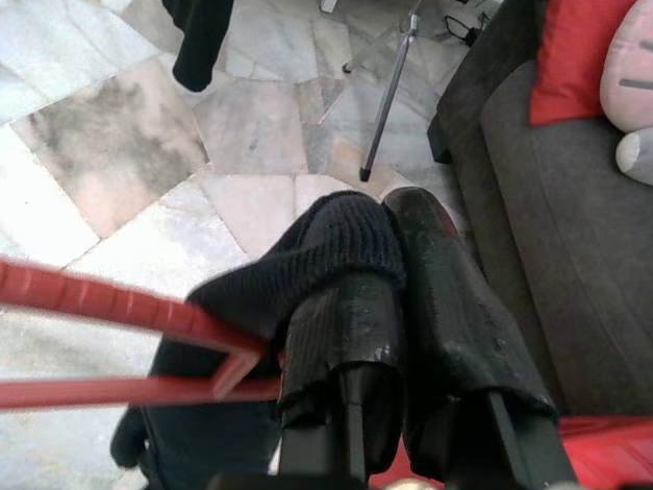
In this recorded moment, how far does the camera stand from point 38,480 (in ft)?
2.007

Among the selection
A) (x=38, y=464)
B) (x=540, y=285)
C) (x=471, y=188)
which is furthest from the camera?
(x=471, y=188)

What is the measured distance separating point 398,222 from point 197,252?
817 millimetres

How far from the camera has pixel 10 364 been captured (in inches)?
25.92

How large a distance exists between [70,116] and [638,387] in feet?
3.728

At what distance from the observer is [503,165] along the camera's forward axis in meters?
0.890

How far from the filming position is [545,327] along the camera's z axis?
770 millimetres

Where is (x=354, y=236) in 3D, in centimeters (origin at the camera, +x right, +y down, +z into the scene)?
(0.4, -0.1, 6.7)

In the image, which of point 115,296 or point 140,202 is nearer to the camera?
point 115,296

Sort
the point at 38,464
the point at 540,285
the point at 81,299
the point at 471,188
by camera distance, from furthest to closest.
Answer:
the point at 471,188 → the point at 540,285 → the point at 38,464 → the point at 81,299

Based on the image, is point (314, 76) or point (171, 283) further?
point (314, 76)

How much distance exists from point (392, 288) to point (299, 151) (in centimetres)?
103.4

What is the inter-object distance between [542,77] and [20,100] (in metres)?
1.038

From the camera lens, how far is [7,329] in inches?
26.69

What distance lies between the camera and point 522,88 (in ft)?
2.825

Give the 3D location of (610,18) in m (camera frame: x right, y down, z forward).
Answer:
(0.475, -0.379, 0.708)

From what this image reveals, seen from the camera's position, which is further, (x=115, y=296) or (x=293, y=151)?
(x=293, y=151)

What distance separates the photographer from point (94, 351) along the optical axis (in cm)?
70.4

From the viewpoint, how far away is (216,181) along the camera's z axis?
3.078 feet

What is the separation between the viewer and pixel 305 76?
120.7 cm

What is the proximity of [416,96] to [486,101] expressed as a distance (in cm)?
38.9

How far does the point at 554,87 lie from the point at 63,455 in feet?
3.336

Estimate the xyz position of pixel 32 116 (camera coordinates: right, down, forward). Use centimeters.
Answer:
(-60.0, -26.3, 86.4)
